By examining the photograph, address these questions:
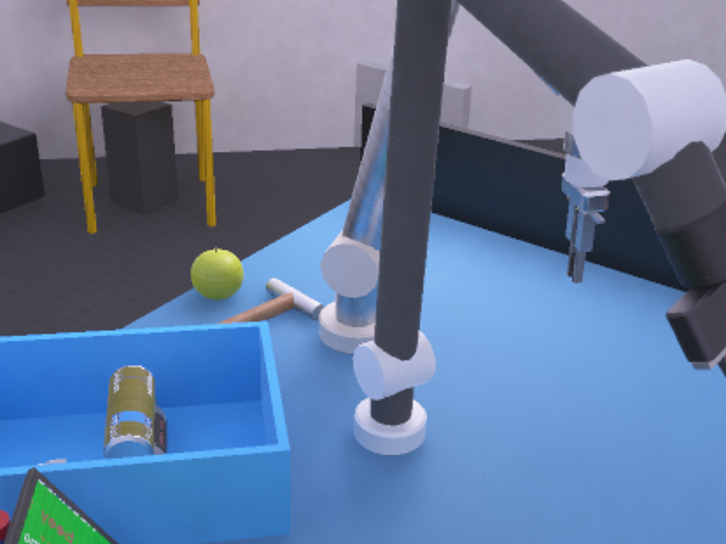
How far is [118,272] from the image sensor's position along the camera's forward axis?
2.85 meters

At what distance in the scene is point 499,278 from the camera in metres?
1.58

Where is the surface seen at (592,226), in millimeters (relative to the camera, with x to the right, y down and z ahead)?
(292, -58, 1197)

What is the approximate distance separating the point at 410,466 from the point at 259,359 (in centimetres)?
24.0

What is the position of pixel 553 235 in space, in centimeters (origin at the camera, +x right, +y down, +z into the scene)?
(33.9, -6.5, 167.2)

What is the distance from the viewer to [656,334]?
4.743 feet

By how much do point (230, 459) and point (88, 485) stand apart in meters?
0.14

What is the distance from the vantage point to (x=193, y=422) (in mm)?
1210

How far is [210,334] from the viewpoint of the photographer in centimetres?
119.3

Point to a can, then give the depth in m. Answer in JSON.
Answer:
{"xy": [130, 413], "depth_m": 1.049}

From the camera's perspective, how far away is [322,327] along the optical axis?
54.14 inches

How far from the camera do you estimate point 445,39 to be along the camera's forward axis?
942 millimetres

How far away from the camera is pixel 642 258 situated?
1.59 meters
